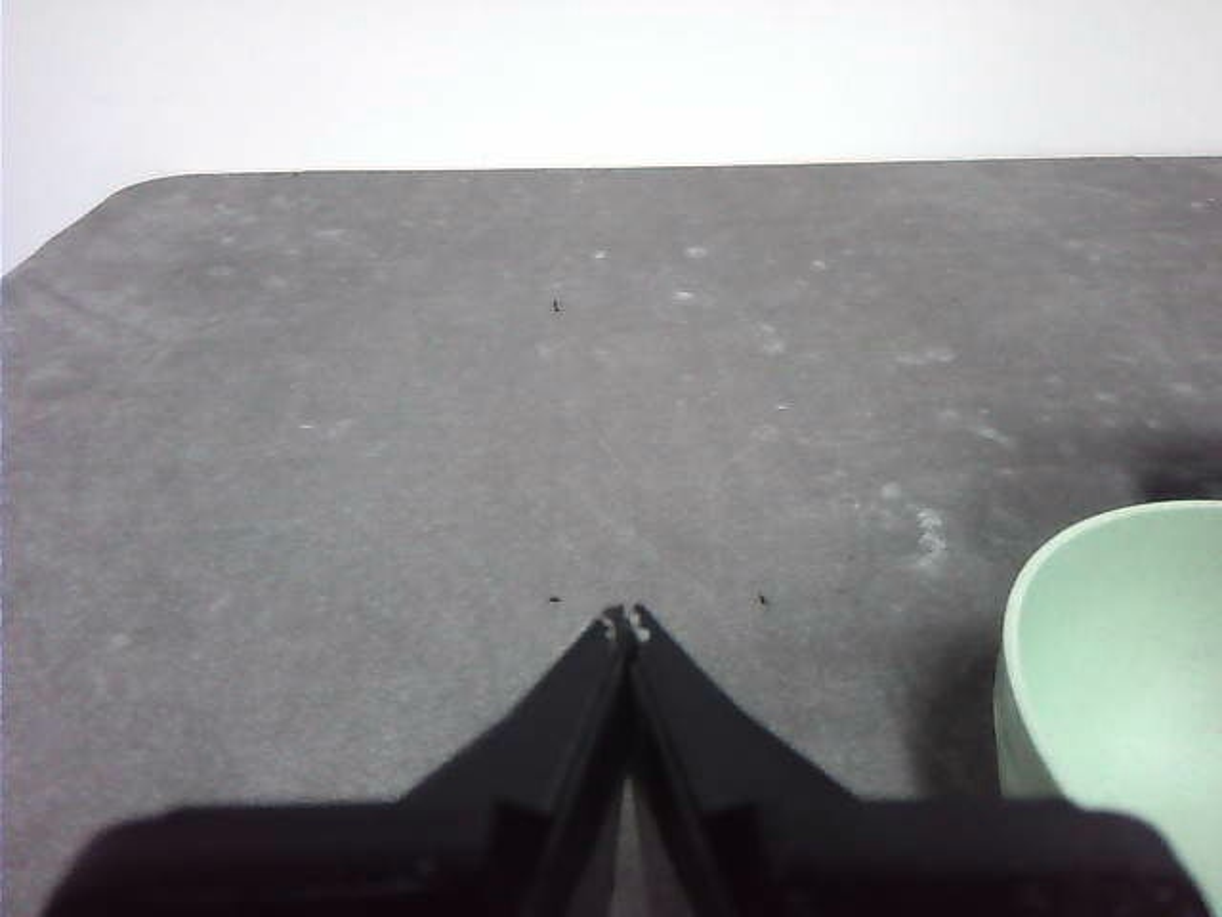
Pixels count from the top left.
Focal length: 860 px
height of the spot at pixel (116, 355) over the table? 0.0 cm
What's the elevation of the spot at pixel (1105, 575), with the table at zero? 6.0 cm
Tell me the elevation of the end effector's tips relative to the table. 11.6 cm
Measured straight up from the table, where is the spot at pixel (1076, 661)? 3.9 cm
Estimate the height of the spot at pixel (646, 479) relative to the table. 0.0 cm
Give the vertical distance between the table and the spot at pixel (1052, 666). 4.4 cm
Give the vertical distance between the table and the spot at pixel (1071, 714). 2.6 cm
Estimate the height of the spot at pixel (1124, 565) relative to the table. 6.1 cm
